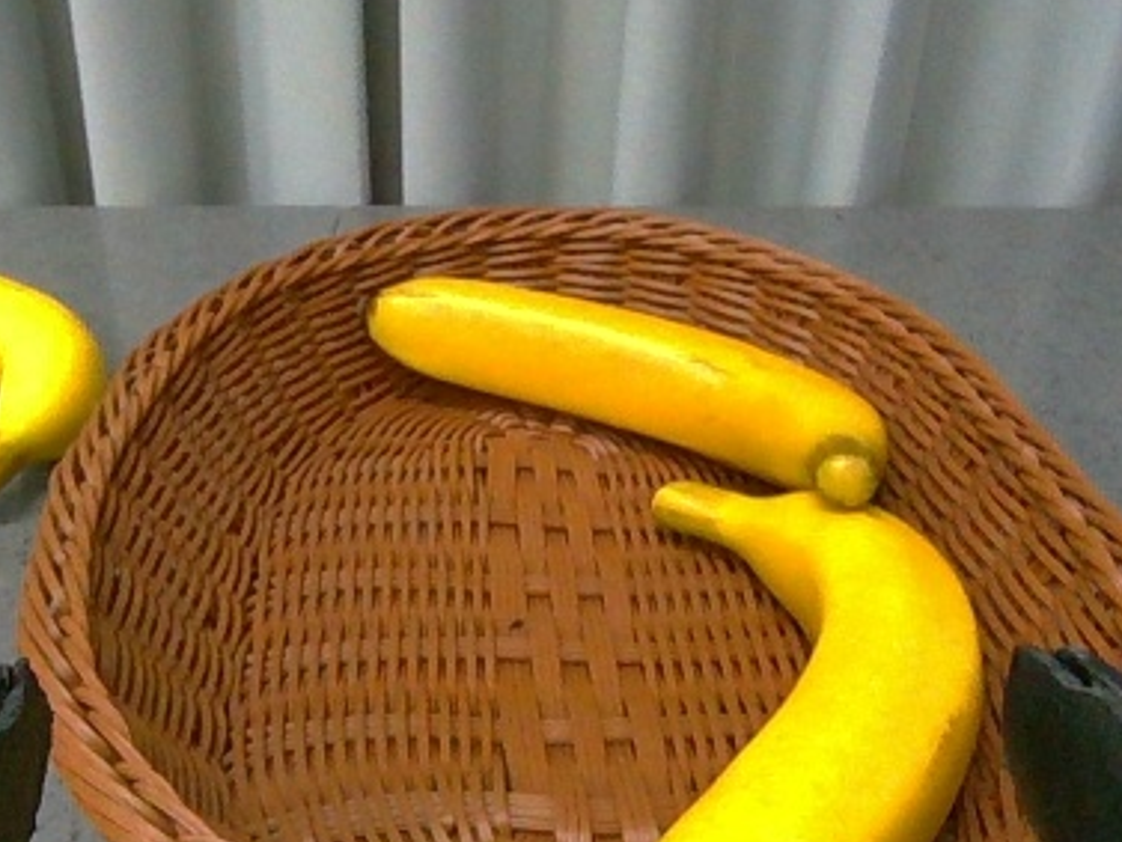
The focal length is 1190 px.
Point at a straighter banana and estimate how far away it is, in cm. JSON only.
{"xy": [632, 370], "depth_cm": 38.4}
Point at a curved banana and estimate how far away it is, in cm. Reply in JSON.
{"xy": [825, 748], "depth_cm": 24.2}
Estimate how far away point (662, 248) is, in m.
0.43
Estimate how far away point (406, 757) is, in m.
0.29
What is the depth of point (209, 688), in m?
0.30
